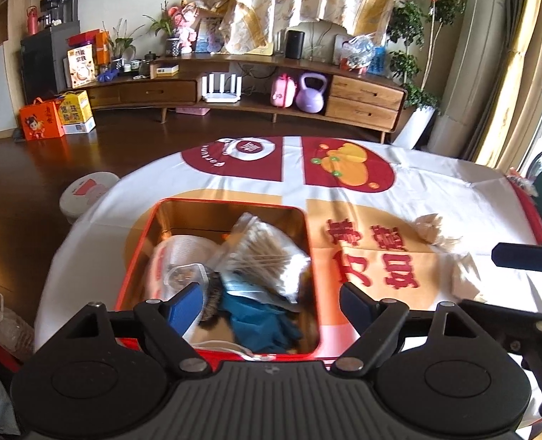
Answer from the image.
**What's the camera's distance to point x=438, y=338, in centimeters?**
Maybe 6.1 cm.

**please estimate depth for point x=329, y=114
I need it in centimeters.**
I'd estimate 162.6 cm.

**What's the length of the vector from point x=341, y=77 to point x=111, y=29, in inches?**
Around 70.8 in, point to point.

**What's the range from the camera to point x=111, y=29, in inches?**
Roughly 55.3 in.

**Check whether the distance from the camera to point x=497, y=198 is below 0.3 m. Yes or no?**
No.

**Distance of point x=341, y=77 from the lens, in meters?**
About 1.451 m from the camera.

